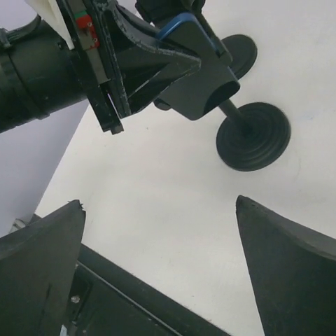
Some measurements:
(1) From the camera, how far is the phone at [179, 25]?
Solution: The camera sees the phone at [179, 25] at a depth of 20.6 cm.
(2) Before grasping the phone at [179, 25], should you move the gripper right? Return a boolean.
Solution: true
